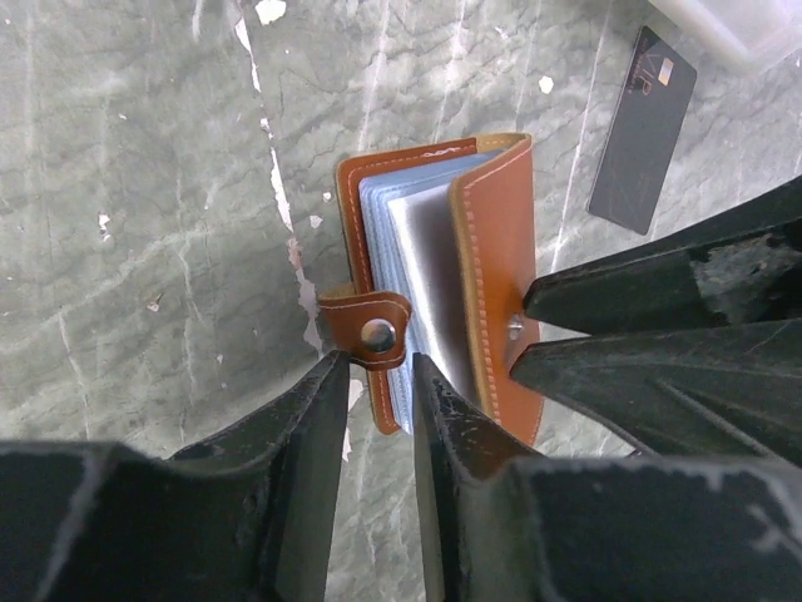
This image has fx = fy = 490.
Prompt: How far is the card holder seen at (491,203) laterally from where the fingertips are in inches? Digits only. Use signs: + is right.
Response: 0.9

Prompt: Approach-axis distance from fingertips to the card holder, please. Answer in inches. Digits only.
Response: 0.9

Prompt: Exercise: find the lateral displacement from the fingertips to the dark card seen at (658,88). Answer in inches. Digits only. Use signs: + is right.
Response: 4.8

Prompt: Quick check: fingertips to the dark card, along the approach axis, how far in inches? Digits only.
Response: 5.8

